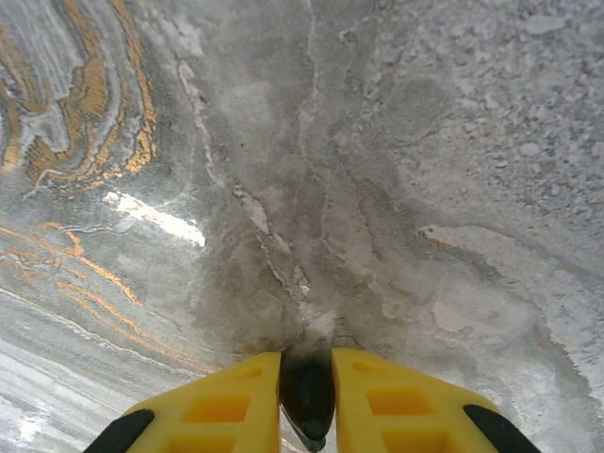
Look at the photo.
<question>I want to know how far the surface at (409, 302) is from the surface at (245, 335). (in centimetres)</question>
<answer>Roughly 4.0 centimetres.</answer>
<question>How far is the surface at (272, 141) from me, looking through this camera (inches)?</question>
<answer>2.7 inches, roughly.</answer>
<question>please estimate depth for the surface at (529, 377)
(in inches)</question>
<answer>It's 3.7 inches away.</answer>
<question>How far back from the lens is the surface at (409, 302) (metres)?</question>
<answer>It's about 0.084 metres away.</answer>
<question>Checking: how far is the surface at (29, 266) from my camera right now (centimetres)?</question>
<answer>Approximately 8.2 centimetres.</answer>
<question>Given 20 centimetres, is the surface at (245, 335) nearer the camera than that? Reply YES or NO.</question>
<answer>YES</answer>
